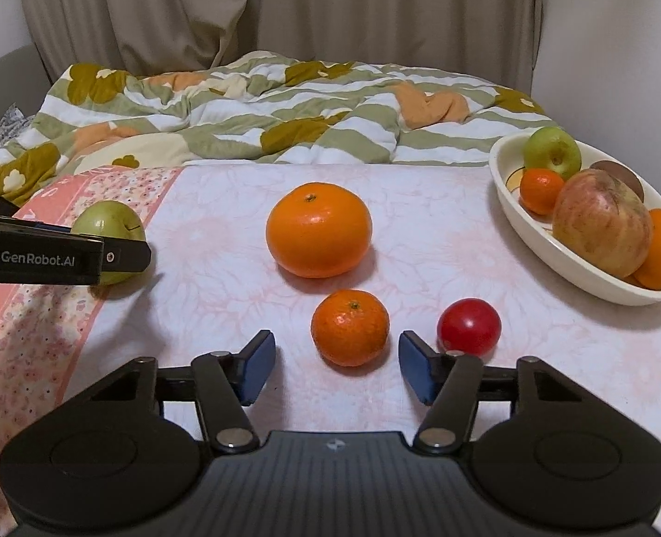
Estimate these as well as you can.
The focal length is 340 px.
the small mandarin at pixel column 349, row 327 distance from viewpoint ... 0.147 meters
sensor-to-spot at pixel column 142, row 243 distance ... 0.169 meters
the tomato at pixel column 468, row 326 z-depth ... 0.150 meters
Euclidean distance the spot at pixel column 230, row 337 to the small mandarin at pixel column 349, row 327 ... 0.067 meters
